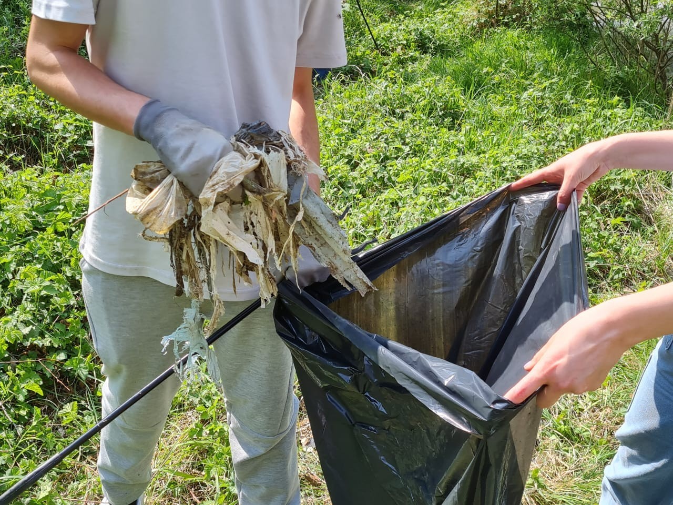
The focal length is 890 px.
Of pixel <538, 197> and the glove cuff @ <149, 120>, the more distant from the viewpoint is pixel <538, 197>.
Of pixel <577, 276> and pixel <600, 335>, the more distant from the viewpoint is pixel <577, 276>.
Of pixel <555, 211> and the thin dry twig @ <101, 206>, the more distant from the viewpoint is pixel <555, 211>.
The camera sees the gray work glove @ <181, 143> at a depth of 131 cm.
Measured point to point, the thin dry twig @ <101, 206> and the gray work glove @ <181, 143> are 17 cm apart.
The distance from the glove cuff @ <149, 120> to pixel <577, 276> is 73 cm.
